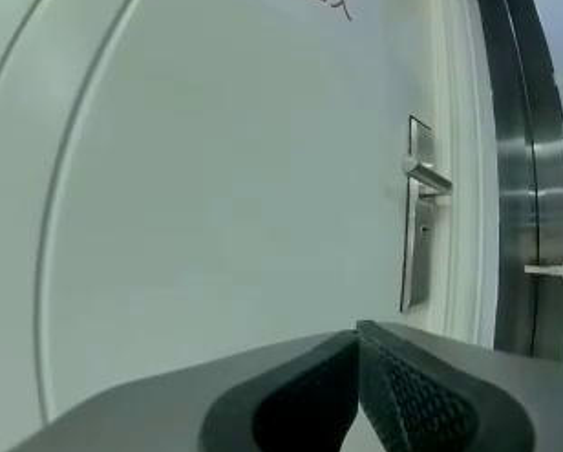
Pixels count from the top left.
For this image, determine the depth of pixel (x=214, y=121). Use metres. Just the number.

0.263

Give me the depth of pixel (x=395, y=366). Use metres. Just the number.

0.080

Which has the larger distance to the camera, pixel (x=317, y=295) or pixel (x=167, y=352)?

pixel (x=317, y=295)

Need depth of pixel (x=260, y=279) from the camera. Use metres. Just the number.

0.288

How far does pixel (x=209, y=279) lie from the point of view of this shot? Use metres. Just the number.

0.262

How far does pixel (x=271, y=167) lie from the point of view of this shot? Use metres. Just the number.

0.295

